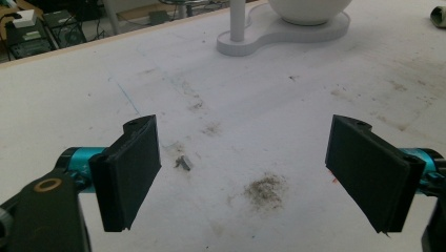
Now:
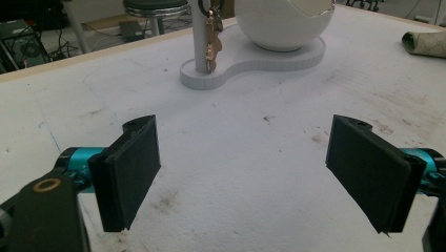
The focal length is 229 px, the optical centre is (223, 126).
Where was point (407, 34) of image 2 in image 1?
[436, 8]
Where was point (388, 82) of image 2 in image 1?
[409, 51]
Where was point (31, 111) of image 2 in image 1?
[100, 70]
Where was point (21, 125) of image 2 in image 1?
[95, 79]
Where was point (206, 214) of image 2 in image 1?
[243, 138]
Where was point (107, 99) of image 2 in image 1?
[158, 62]
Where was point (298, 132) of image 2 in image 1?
[319, 88]
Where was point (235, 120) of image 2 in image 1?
[264, 78]
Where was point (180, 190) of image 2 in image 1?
[221, 123]
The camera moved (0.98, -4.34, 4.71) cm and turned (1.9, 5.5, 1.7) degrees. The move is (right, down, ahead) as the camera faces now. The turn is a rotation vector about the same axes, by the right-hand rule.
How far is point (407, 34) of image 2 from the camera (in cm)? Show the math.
In image 1: (436, 8)
Lens distortion: small
Without the rotation = (436, 8) rotated by (-1.9, -5.5, -1.7) degrees = (392, 21)
Shift in x = 392 - 407 = -15 px
Pixels from centre = 392 - 223 = 169 px
Depth = (focal length * move right - pixels from centre * move ahead) / shift = (229 * 0.98 - 169 * 4.71) / (-15) = (224.42 - 795.99) / (-15) = -571.57 / (-15) = 38.1 cm
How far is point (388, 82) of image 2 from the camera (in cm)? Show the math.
In image 1: (409, 51)
Lens distortion: small
Without the rotation = (409, 51) rotated by (-1.9, -5.5, -1.7) degrees = (372, 59)
Shift in y = 59 - 82 = -23 px
Pixels from centre = 59 - 126 = -67 px
Depth = (focal length * move down - pixels from centre * move ahead) / shift = (229 * (-4.34) - (-67) * 4.71) / (-23) = (-993.86 - (-315.57)) / (-23) = -678.29 / (-23) = 29.5 cm
